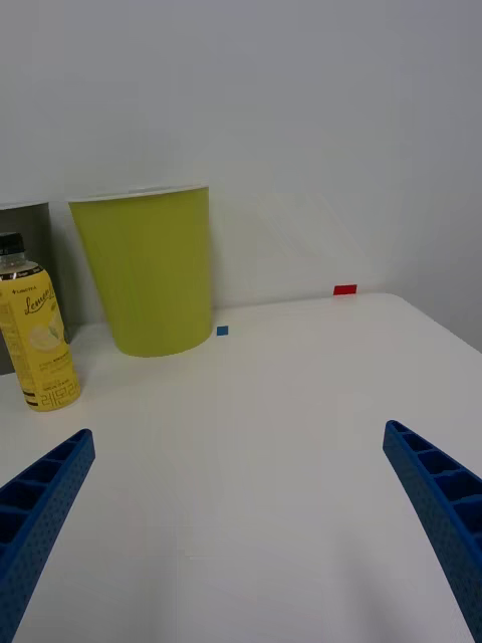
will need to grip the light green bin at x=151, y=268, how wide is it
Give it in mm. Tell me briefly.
164 mm wide.
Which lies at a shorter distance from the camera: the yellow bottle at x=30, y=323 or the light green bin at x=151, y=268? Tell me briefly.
The yellow bottle.
